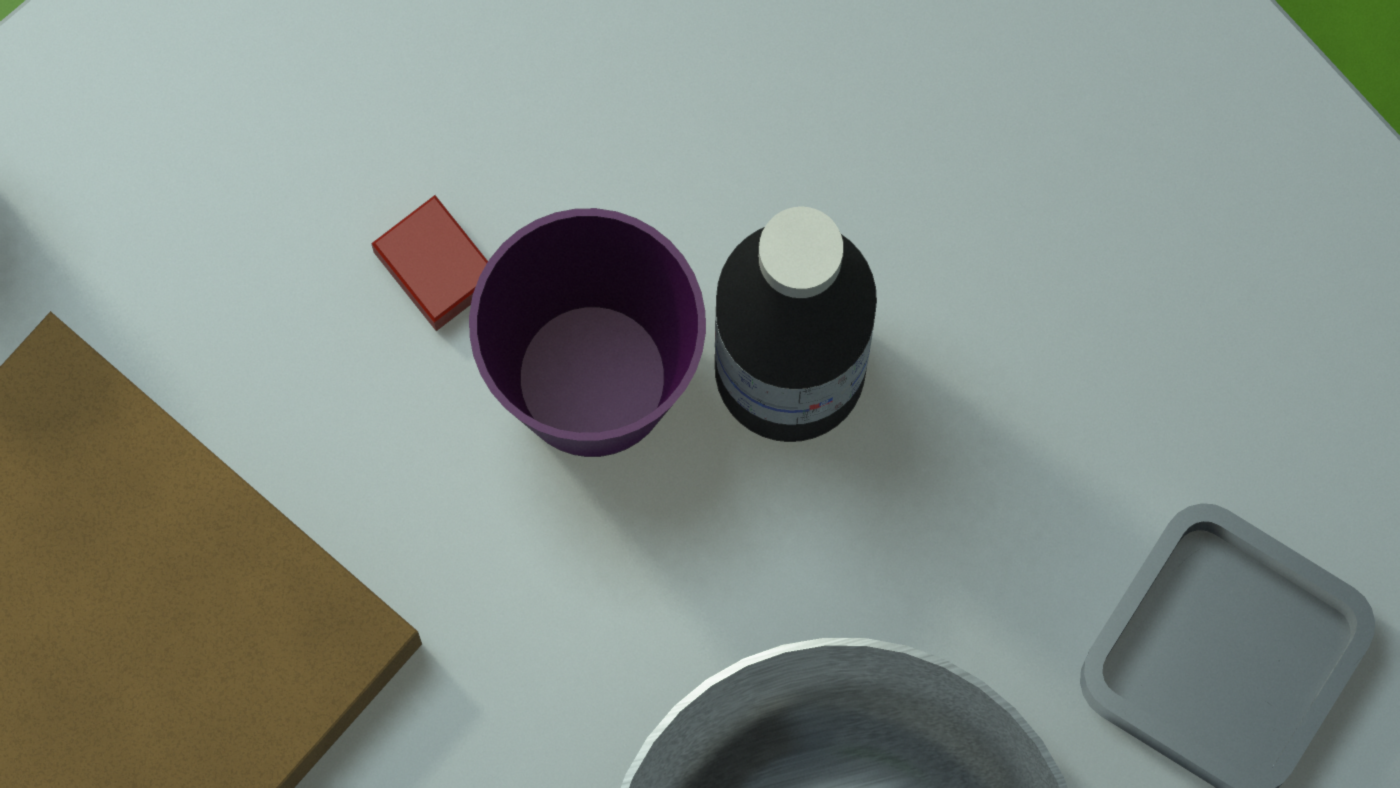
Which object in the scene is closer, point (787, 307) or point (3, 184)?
point (787, 307)

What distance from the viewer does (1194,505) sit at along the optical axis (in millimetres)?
2280

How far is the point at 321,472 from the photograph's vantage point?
2.307 m

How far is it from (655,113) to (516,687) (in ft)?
0.778

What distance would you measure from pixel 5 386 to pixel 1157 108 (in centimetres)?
47.0

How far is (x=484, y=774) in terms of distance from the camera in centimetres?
228.6

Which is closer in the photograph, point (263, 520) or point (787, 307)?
point (787, 307)

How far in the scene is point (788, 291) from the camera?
2.094 meters

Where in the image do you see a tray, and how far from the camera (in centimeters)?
[1227, 650], 229.2 centimeters

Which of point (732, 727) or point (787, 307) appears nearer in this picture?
point (787, 307)

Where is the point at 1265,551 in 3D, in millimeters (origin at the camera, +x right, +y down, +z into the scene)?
(220, 61, 2277)

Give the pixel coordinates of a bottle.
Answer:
(793, 327)

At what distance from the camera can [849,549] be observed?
90.64 inches

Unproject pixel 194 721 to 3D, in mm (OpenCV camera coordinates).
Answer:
(-195, 126, 2252)

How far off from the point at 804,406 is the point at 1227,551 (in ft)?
0.619

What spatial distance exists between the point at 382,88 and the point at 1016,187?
0.256m

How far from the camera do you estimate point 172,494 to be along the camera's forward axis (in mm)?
2268

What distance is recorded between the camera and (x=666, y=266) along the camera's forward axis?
87.61 inches

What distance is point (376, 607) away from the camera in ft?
7.416
